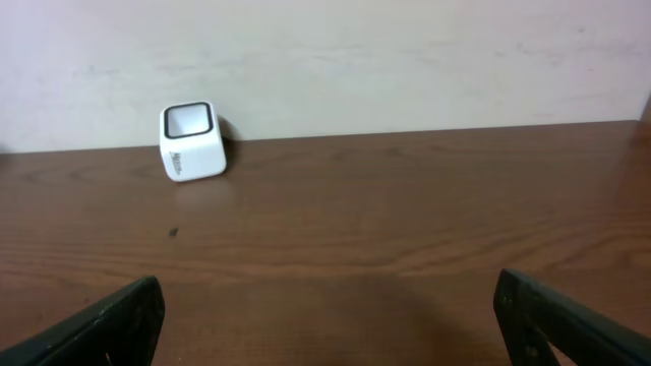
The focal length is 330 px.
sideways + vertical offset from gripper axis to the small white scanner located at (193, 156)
You'd move 0.189 m left and 0.092 m down.
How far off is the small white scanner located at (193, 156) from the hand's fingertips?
It's 0.430 m.
